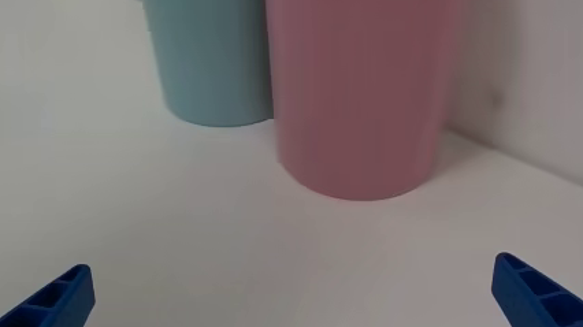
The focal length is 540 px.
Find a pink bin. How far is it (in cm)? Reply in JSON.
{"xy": [364, 11], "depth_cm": 35.1}
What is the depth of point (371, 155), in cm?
42.0
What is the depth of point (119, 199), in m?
0.45
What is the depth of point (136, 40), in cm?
70.0
